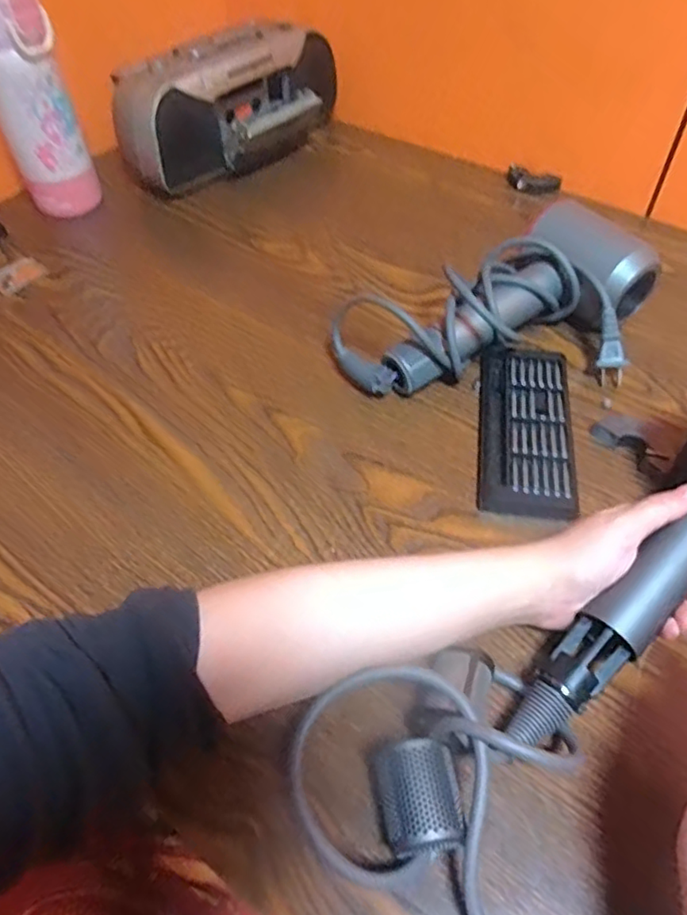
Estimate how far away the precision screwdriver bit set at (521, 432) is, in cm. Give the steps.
Edges: (526, 349), (525, 517)
Physical size ≈ 12.7 cm
Apparent size = √((526 − 525)² + (517 − 349)²) = 168 px
Focal length ≈ 610 px
Depth = focal length × physical size ÷ apparent size = 610 × 12.7 ÷ 168 = 46.1 cm
